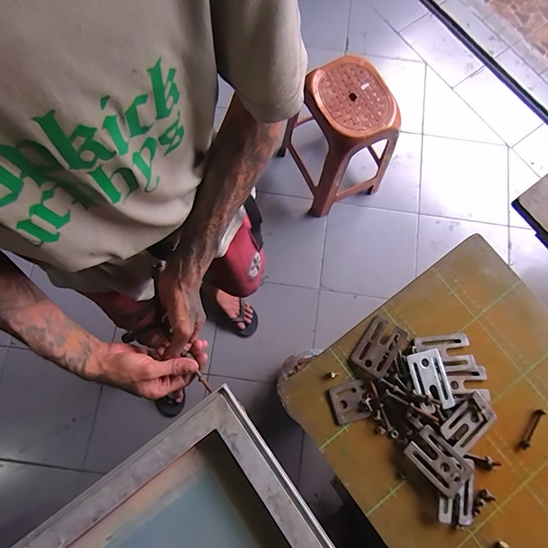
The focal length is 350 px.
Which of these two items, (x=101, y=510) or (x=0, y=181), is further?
(x=101, y=510)

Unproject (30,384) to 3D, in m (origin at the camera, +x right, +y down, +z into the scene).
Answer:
(-0.915, 0.415, 1.322)

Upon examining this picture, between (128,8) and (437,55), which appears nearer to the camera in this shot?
(128,8)

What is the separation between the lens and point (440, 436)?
0.47 m

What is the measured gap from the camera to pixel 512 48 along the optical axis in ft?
5.31

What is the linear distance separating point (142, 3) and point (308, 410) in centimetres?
46.8

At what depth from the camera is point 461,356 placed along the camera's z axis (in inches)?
19.94

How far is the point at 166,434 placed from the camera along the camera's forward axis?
469 millimetres

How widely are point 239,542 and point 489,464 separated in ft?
1.13

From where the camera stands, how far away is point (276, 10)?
0.839 feet

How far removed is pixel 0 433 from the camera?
125.6 centimetres

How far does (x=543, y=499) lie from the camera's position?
469 millimetres

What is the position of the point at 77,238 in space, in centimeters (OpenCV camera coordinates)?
(-18.8, -3.4, 33.5)

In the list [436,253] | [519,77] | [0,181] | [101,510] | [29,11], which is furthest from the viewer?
[519,77]

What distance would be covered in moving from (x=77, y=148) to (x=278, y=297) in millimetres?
1195

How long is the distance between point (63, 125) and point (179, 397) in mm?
1220

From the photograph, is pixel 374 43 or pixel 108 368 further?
pixel 374 43

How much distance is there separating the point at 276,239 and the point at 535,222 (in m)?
0.99

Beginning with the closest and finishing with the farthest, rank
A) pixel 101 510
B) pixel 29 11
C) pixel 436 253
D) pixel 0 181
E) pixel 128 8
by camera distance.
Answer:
pixel 29 11 → pixel 128 8 → pixel 0 181 → pixel 101 510 → pixel 436 253

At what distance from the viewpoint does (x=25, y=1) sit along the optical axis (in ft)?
0.56

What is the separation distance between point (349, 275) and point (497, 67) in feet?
3.72

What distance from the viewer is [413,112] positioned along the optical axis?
159.7 centimetres

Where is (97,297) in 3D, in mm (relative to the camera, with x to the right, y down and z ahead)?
(-351, 46, 699)
